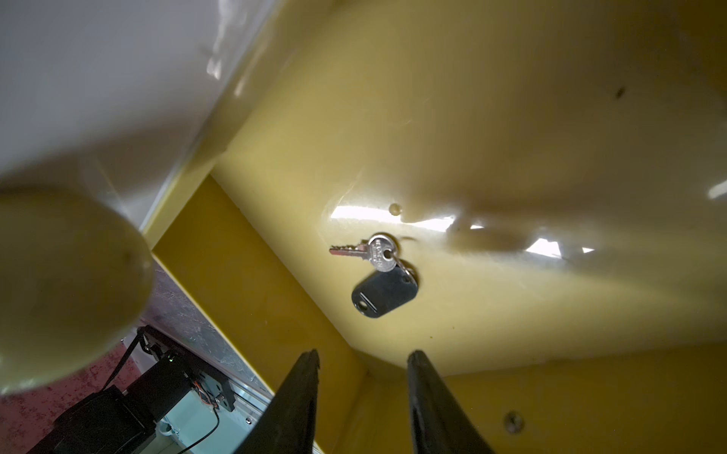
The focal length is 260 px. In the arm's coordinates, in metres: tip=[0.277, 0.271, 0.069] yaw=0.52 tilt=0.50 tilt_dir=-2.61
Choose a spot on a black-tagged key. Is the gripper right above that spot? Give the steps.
Black-tagged key: pixel (390, 289)
Spot straight below the gripper: (405, 286)
Gap right in the image ≈ -0.007 m
Gap up in the image ≈ -0.005 m
Image right, in the arm's axes = (cos(yaw), sin(yaw)) = (cos(0.52), sin(0.52)) = (0.868, 0.497)
Image up, in the arm's axes = (-sin(yaw), cos(yaw)) = (-0.497, 0.868)
Move = gap right × image right + gap up × image up = -0.007 × (0.868, 0.497) + (-0.005) × (-0.497, 0.868) = (-0.004, -0.008) m
Goal = tip + move = (0.277, 0.271) + (-0.004, -0.008) = (0.273, 0.263) m
Distance to move = √((-0.004)² + (-0.008)²) = 0.009 m
Lined up (within 0.02 m)? 0.009 < 0.02, so yes
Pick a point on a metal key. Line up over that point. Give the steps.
Metal key: pixel (377, 251)
Spot straight below the gripper: (405, 286)
Gap right in the image ≈ -0.017 m
Gap up in the image ≈ 0.015 m
Image right, in the arm's axes = (cos(yaw), sin(yaw)) = (cos(0.52), sin(0.52)) = (0.868, 0.497)
Image up, in the arm's axes = (-sin(yaw), cos(yaw)) = (-0.497, 0.868)
Move = gap right × image right + gap up × image up = -0.017 × (0.868, 0.497) + 0.015 × (-0.497, 0.868) = (-0.022, 0.005) m
Goal = tip + move = (0.277, 0.271) + (-0.022, 0.005) = (0.255, 0.276) m
Distance to move = √((-0.022)² + 0.005²) = 0.023 m
Lined up already (within 0.02 m)? 0.023 ≥ 0.02, so no
